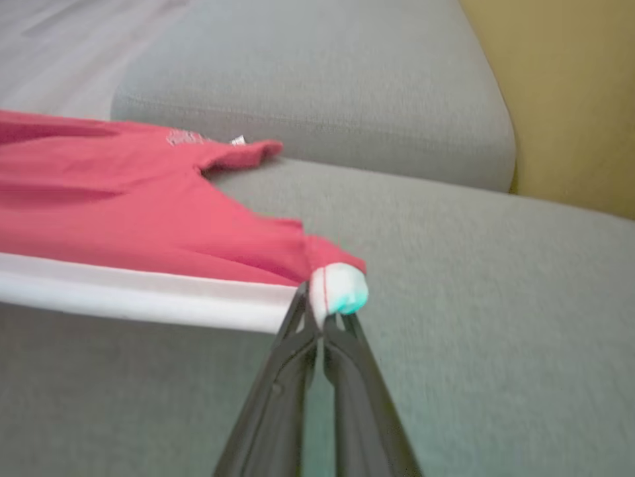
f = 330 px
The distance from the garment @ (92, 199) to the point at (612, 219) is 433 mm.
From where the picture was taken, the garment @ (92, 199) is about 212 mm away.
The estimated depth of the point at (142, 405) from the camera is 145 mm.
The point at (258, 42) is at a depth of 468 mm.
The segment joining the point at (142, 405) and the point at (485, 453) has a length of 162 mm.
